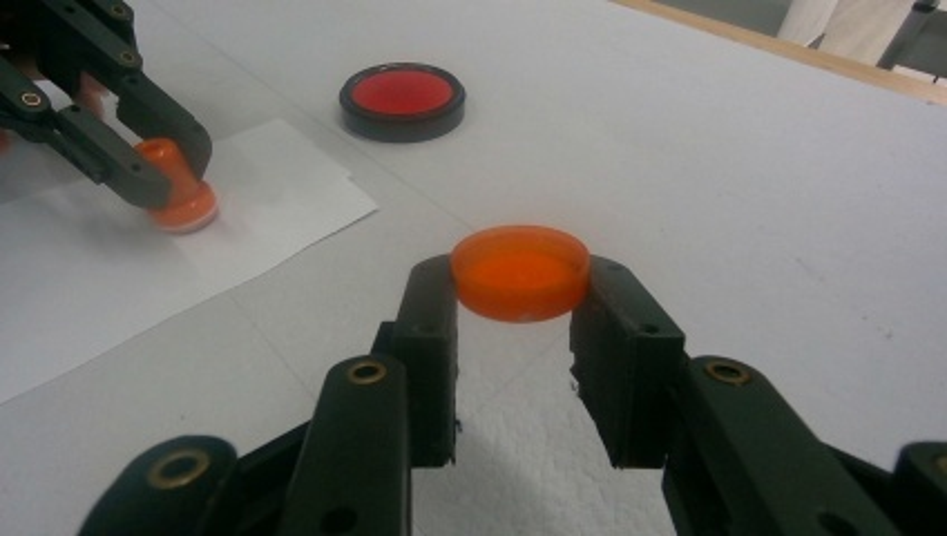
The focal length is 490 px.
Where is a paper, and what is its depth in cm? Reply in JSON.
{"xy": [99, 275], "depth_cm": 18.3}
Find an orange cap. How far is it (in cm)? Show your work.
Position in the image: (188, 211)
Edge pixels: (170, 142), (186, 230)
Span in pixels = sqrt((186 - 170)**2 + (230 - 142)**2) = 89 px
Physical span ~ 3.5 cm
Distance from the camera = focal length * physical span / span in pixels = 490 * 3.5 / 89 = 19.3 cm
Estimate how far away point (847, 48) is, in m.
1.979
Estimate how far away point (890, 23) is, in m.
1.872
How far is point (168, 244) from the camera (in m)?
0.196
